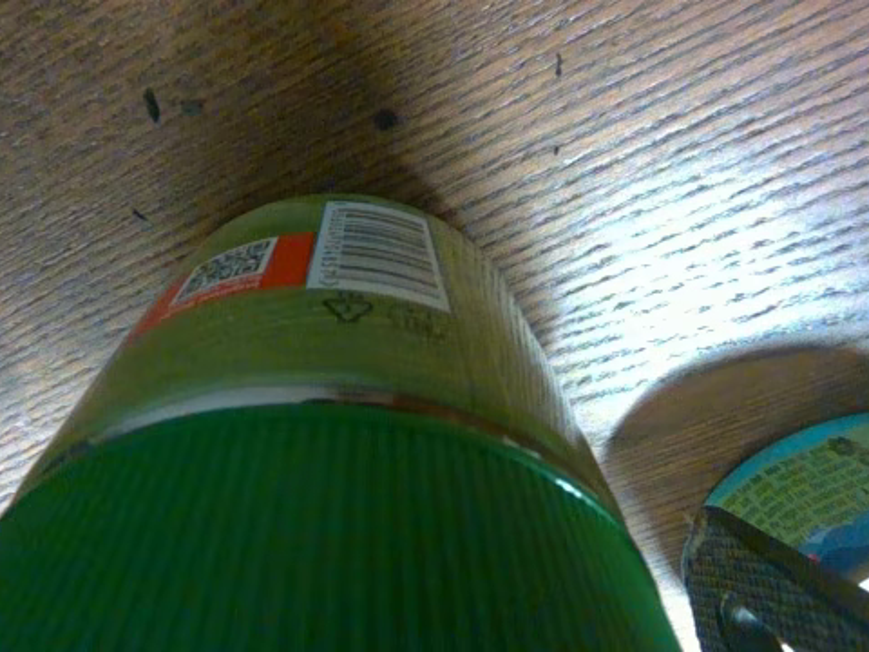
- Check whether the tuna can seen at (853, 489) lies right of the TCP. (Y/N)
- Y
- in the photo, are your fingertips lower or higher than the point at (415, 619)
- higher
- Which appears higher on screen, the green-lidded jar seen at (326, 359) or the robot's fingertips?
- the green-lidded jar seen at (326, 359)
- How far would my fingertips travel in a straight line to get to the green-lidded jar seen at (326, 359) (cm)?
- approximately 5.5 cm
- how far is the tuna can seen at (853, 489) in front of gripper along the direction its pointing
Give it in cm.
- approximately 1.6 cm
